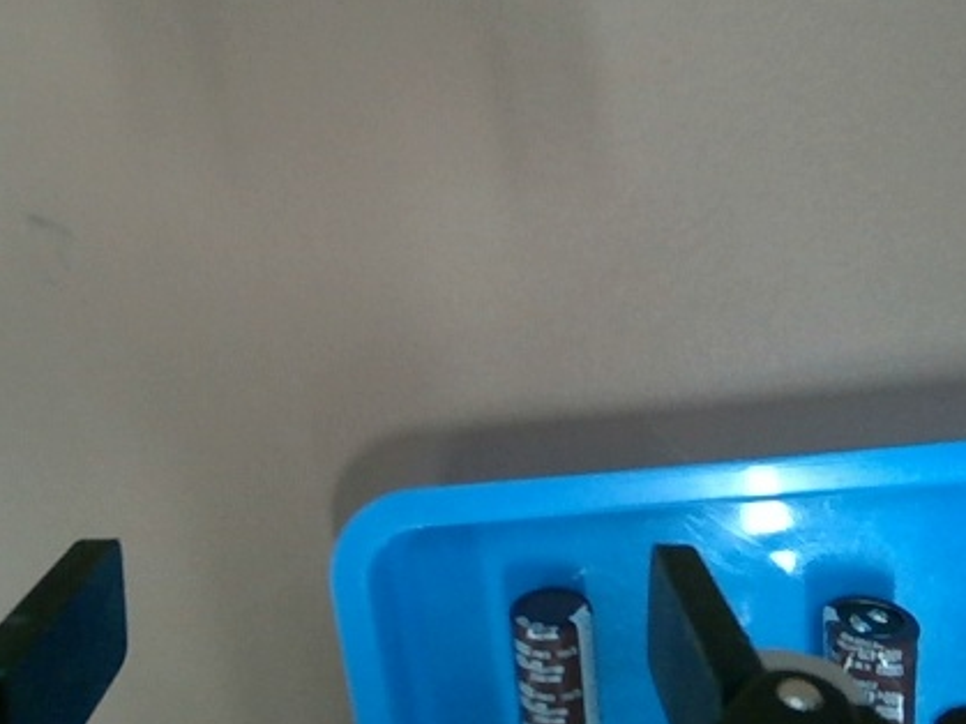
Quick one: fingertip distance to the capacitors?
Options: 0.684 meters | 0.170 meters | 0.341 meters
0.170 meters
